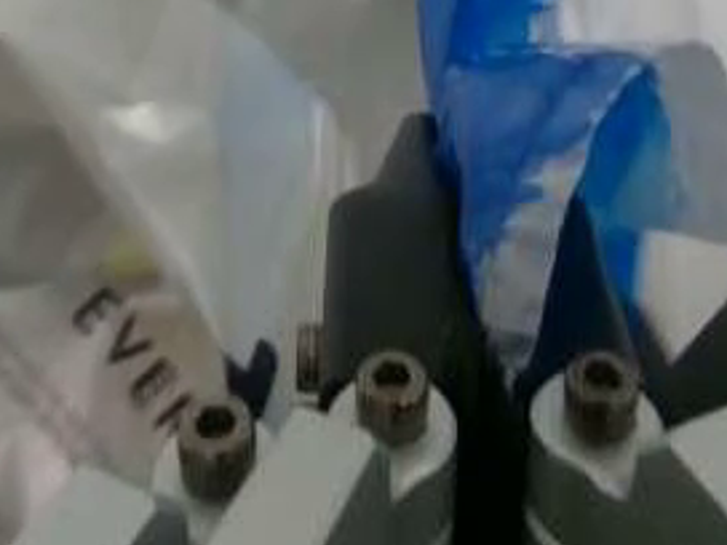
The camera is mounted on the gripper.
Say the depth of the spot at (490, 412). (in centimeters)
10.2 centimeters
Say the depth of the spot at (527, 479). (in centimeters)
9.4 centimeters
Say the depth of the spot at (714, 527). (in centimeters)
7.2 centimeters
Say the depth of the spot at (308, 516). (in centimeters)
7.4 centimeters
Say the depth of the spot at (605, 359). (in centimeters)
9.4 centimeters
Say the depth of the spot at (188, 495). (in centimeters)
8.9 centimeters
